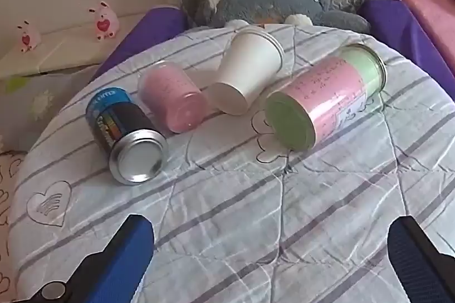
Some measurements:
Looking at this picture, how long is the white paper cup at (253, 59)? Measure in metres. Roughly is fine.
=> approximately 0.11 m
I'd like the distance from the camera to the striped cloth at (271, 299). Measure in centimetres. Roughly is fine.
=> approximately 23 cm
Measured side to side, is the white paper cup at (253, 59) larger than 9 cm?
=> no
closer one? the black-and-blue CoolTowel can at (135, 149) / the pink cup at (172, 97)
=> the black-and-blue CoolTowel can
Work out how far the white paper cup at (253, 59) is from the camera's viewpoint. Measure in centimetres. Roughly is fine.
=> approximately 40 cm
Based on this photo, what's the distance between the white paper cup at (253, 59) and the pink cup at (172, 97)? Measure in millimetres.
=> approximately 106 mm
